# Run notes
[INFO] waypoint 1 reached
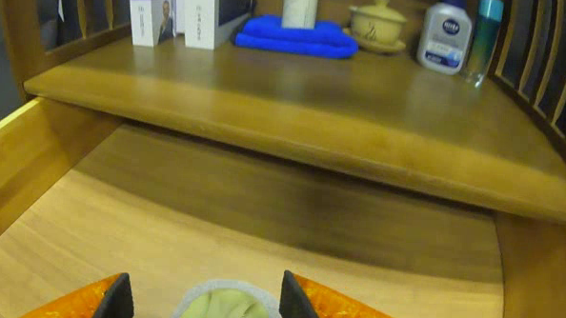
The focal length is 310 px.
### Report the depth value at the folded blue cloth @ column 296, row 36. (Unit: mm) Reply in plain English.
It's about 324 millimetres away.

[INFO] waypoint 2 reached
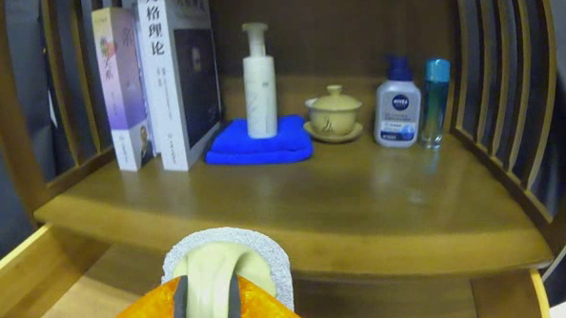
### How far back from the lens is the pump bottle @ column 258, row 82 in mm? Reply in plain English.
Depth: 410 millimetres.

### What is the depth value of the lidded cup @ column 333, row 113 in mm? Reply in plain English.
It's 417 millimetres away.

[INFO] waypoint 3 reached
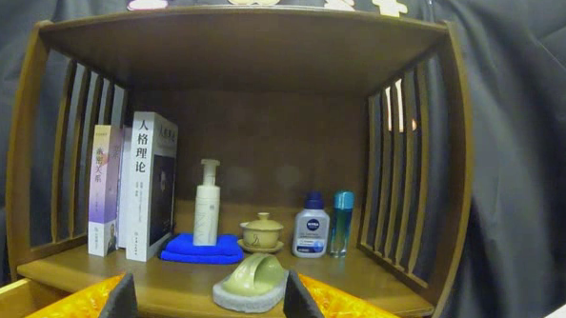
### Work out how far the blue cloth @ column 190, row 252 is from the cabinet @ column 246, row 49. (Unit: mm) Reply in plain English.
Close to 373 millimetres.

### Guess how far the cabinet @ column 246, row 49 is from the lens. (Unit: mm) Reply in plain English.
Around 428 millimetres.

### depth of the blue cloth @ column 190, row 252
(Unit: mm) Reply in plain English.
About 464 millimetres.

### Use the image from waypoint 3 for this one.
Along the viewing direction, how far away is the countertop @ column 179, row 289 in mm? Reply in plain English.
Depth: 345 millimetres.

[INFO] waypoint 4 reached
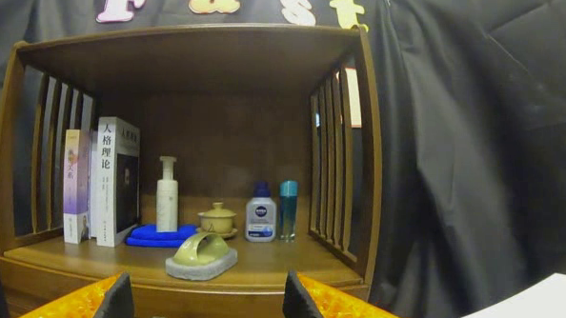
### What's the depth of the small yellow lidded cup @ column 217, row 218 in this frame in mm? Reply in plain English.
Roughly 601 millimetres from the viewpoint.

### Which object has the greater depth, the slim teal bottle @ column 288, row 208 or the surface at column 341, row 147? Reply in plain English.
I think the slim teal bottle @ column 288, row 208.

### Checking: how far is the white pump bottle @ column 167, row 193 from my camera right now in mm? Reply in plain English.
Roughly 587 millimetres.

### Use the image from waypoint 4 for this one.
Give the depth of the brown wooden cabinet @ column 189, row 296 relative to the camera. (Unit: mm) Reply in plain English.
Close to 341 millimetres.

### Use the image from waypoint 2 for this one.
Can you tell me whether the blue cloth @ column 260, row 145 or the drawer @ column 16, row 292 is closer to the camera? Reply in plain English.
The drawer is closer.

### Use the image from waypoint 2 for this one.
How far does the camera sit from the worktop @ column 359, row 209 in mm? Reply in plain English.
Its depth is about 286 millimetres.

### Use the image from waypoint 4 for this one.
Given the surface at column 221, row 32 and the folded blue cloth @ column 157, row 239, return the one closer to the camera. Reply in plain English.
Closer: the surface at column 221, row 32

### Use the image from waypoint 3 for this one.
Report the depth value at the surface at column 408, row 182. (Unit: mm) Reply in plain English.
The camera is 457 millimetres from the surface at column 408, row 182.

